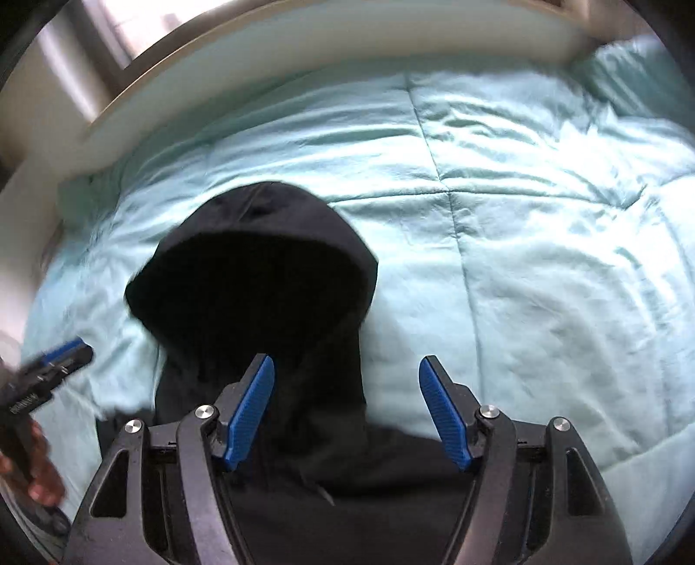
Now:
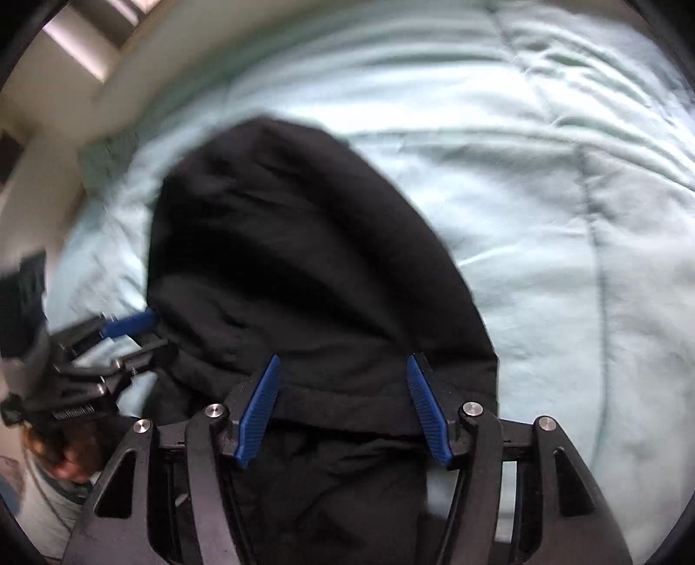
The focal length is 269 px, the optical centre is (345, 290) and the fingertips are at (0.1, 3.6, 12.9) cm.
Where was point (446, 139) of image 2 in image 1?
[359, 199]
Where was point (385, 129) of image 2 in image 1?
[324, 194]
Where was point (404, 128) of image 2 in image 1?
[333, 193]
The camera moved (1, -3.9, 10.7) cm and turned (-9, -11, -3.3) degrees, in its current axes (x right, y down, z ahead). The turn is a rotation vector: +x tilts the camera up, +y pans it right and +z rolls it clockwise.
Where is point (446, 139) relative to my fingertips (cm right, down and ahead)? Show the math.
Same point in image 1: (359, 199)
Lens distortion: too large to triangulate
Depth ~ 14.9 cm
Right of the camera ~ 6.7 cm
Down from the camera ~ -10.0 cm
Offset = (right, down, depth) - fingertips = (6.7, -10.0, 14.9) - (0.1, 3.6, 12.9) = (6.6, -13.6, 2.0) cm
Would the fingertips close on that exact spot? no
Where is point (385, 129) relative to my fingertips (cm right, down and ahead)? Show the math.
Same point in image 1: (324, 194)
Lens distortion: too large to triangulate
Depth ~ 16.7 cm
Right of the camera ~ 2.9 cm
Down from the camera ~ -11.6 cm
Offset = (right, down, depth) - fingertips = (2.9, -11.6, 16.7) - (0.1, 3.6, 12.9) = (2.8, -15.2, 3.8) cm
Would the fingertips close on that exact spot? no
